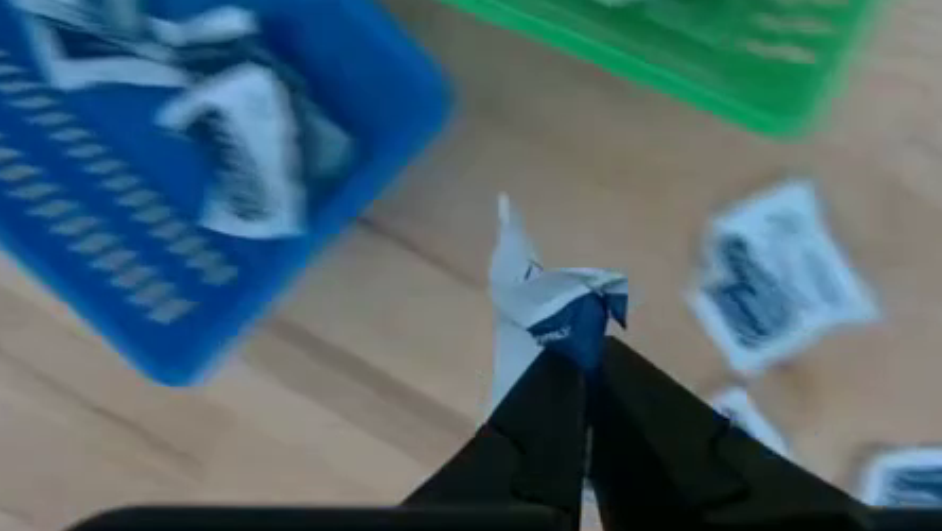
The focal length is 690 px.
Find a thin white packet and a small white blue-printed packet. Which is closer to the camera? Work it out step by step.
Thin white packet: at (234, 113), depth ≈ 19.7 cm
Small white blue-printed packet: at (779, 292), depth ≈ 21.7 cm
Compare the depths: 19.7 < 21.7
Closer: thin white packet
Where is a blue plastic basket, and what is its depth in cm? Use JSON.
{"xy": [58, 166], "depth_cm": 20.0}
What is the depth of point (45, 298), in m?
0.245
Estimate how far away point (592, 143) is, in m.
0.212
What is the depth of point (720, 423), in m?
0.074
